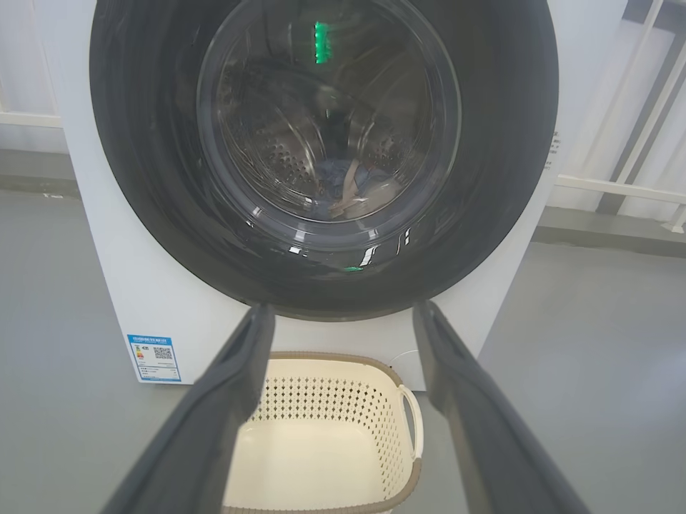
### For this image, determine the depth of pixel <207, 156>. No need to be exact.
~40 centimeters

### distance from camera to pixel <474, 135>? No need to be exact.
~37 centimeters

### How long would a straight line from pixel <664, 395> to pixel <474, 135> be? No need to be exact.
~75 centimeters

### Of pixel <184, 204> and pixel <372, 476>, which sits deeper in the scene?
pixel <372, 476>

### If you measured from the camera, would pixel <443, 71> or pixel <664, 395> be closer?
pixel <443, 71>

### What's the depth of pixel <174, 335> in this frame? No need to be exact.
~54 centimeters

